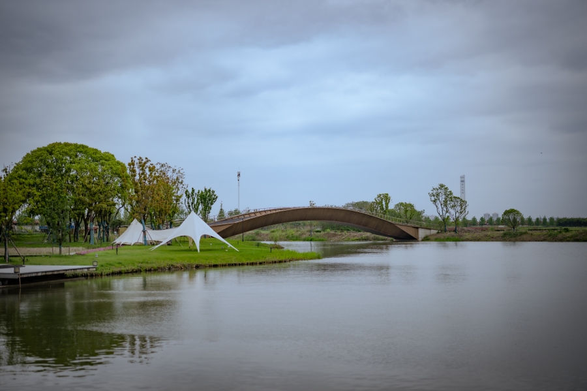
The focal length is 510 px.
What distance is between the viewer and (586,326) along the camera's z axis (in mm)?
16031

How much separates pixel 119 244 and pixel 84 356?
43.9 m

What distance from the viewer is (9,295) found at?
23250 millimetres

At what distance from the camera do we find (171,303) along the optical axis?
20469 mm

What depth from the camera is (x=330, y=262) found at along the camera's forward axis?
4209cm

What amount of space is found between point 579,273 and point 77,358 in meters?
29.0

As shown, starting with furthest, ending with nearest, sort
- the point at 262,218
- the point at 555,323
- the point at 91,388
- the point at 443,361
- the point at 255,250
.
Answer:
the point at 262,218 > the point at 255,250 > the point at 555,323 > the point at 443,361 > the point at 91,388

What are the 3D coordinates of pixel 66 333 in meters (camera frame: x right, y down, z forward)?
(-6.74, 4.09, 15.20)

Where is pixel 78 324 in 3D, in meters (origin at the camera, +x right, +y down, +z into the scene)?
(-6.90, 4.15, 16.41)

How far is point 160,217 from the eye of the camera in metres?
59.5

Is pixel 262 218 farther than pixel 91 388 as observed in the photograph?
Yes

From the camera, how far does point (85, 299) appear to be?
21.6 metres

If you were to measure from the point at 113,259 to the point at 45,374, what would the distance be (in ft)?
80.1

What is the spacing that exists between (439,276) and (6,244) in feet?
87.5

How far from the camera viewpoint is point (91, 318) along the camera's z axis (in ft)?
57.5

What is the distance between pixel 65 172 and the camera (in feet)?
185

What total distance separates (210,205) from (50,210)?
32.1 m

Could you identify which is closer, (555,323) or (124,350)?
(124,350)

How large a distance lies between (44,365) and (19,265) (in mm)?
16525

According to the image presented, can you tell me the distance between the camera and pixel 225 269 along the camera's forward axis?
3575 cm

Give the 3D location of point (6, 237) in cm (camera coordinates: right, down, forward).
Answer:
(-1733, 252, 3089)

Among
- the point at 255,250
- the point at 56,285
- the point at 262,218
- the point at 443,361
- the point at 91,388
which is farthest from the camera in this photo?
the point at 262,218

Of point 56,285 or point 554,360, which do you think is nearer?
point 554,360
